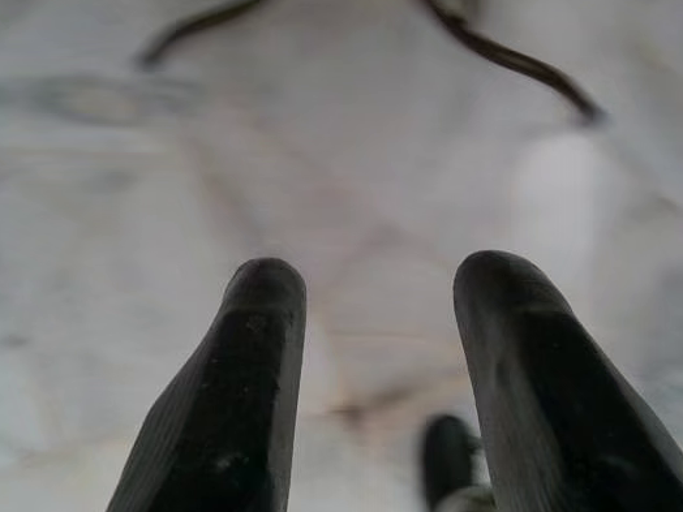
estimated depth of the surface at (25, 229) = 767 mm
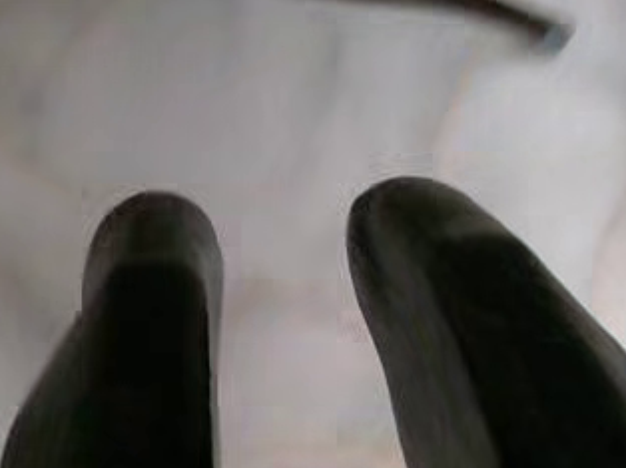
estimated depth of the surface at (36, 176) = 699 mm
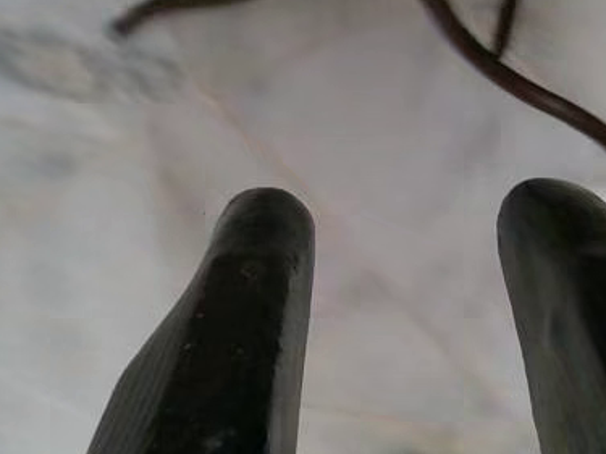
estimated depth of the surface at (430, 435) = 653 mm
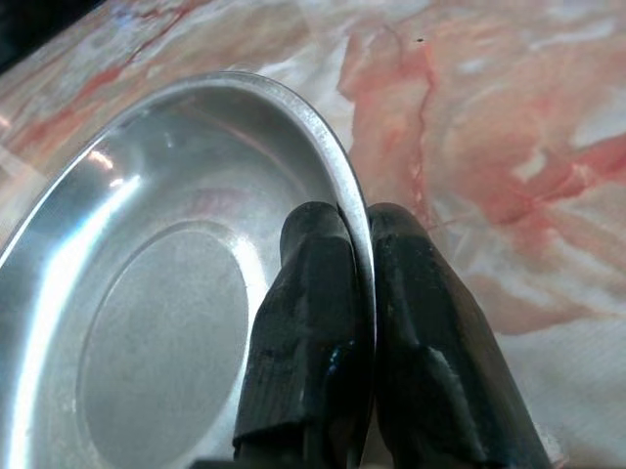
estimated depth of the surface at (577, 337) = 105 mm
